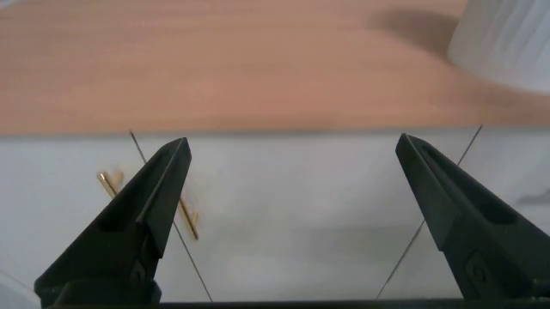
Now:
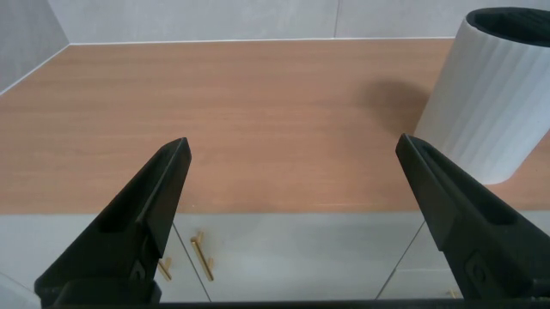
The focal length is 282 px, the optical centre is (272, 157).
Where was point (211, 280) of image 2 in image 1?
[196, 239]
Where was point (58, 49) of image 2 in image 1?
out of view
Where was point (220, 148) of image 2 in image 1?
[205, 62]
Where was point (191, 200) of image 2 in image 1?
[161, 108]
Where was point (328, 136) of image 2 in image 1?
[341, 51]
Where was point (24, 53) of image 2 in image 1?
out of view
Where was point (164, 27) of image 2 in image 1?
out of view
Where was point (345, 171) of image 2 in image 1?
[366, 80]
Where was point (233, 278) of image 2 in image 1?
[223, 241]
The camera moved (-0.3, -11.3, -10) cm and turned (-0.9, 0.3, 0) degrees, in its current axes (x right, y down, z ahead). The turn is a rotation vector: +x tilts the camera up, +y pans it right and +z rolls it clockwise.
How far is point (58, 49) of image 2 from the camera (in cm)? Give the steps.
In image 1: out of view, so can't triangulate
Estimated depth ≈ 77.3 cm
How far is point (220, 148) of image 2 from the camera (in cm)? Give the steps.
In image 1: (205, 62)
Lens distortion: small
Corrected for the turn = (205, 62) rotated by (0.9, -0.3, 0) degrees = (203, 57)
Disparity in y = 57 - 148 = -91 px
Pixels from centre = 57 - 157 = -100 px
Depth = (focal length * move down - pixels from centre * move ahead) / disparity = (282 * (-11.3) - (-100) * (-10)) / (-91) = (-3186.6 - 1000) / (-91) = -4186.6 / (-91) = 46.0 cm
